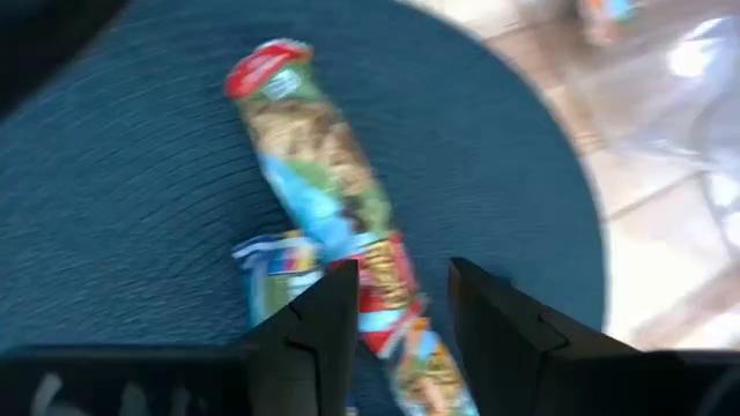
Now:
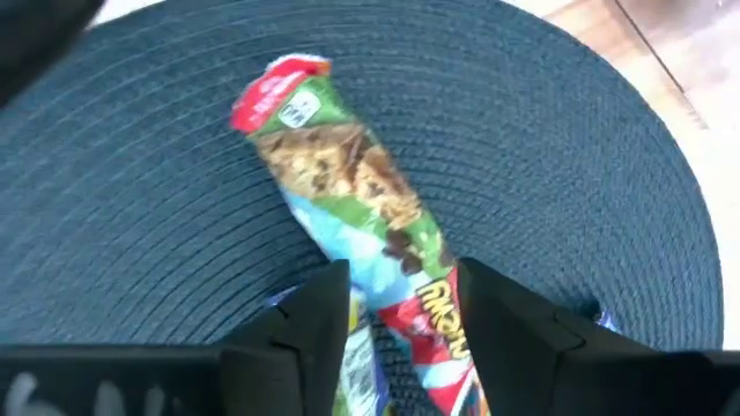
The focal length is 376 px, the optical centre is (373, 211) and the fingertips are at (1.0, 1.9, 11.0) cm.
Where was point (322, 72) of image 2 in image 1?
[304, 56]
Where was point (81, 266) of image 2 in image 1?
[69, 198]
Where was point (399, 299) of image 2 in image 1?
[347, 254]
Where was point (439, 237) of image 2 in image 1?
[387, 205]
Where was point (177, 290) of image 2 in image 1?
[155, 230]
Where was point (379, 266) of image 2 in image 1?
[333, 224]
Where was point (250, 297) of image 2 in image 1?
[219, 243]
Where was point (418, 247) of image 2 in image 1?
[367, 211]
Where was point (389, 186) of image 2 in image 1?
[348, 158]
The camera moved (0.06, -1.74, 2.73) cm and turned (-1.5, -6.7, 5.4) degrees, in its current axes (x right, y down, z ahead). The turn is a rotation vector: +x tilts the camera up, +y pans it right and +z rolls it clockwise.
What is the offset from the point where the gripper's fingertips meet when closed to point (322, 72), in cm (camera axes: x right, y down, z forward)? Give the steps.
In image 1: (304, 56)
Lens distortion: small
With the camera's turn undone = (304, 56) rotated by (1.5, 6.7, -5.4) degrees = (334, 52)
Disparity in y = 52 - 72 = -20 px
Pixels from centre = 52 - 211 = -159 px
Depth = (focal length · move down - pixels from centre · move ahead) / disparity = (376 · (-1.74) - (-159) · 2.73) / (-20) = (-654.24 - (-434.07)) / (-20) = -220.17 / (-20) = 11.0 cm
Right of the camera = (x - centre x) · depth / focal length = (322 - 373) · 11.0 / 376 = -1.5 cm
Down from the camera = (y - centre y) · depth / focal length = (72 - 211) · 11.0 / 376 = -4.1 cm
From the fingertips = (right, down, depth) - fingertips = (-1.5, -4.1, 11.0) - (1.0, 1.9, 11.0) = (-2.5, -6.0, 0.0) cm
Between the fingers? no
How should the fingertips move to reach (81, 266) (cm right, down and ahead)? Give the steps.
In image 1: (69, 198)
Lens distortion: small
With the camera's turn undone = (69, 198) rotated by (1.5, 6.7, -5.4) degrees = (135, 214)
Disparity in x = 135 - 81 = 54 px
Pixels from centre = 135 - 373 = -238 px
Depth = (focal length · move right - pixels from centre · move ahead) / disparity = (376 · 0.06 - (-238) · 2.73) / 54 = (22.56 - (-649.74)) / 54 = 672.3 / 54 = 12.4 cm
Right of the camera = (x - centre x) · depth / focal length = (81 - 373) · 12.4 / 376 = -9.6 cm
Down from the camera = (y - centre y) · depth / focal length = (266 - 211) · 12.4 / 376 = 1.8 cm
From the fingertips = (right, down, depth) - fingertips = (-9.6, 1.8, 12.4) - (1.0, 1.9, 11.0) = (-10.6, -0.1, 1.4) cm
Between the fingers? no
